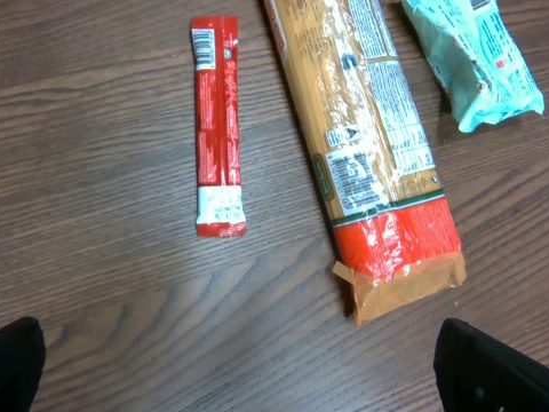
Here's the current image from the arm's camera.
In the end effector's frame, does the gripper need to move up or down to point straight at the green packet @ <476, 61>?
Move up.
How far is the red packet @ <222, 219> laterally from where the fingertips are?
Something like 0.3 inches to the left.
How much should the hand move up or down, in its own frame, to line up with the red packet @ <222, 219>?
You'd move 1.8 inches down.
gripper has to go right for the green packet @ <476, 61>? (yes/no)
yes
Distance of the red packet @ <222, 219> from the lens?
9.9 inches or so.
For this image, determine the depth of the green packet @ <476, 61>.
Estimated at 10.4 inches.
